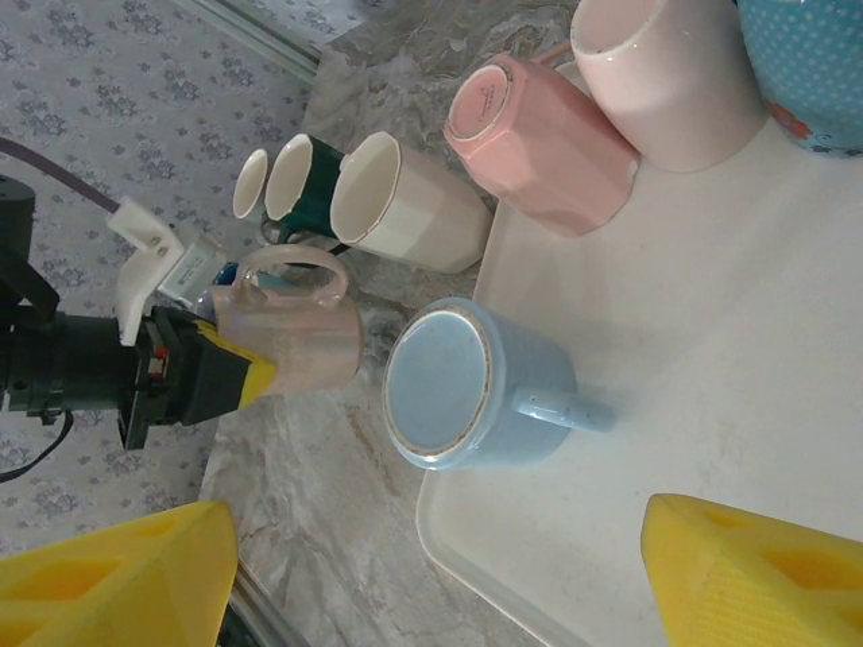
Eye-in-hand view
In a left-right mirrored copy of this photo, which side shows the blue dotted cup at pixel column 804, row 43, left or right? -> Left.
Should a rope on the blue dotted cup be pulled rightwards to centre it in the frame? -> No.
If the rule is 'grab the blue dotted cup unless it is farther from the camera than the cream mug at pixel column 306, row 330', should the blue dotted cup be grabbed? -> Yes.
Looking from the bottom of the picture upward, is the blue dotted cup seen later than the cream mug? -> Yes.
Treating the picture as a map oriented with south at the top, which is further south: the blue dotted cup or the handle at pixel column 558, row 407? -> The blue dotted cup.
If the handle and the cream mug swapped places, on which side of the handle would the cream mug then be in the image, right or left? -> Right.
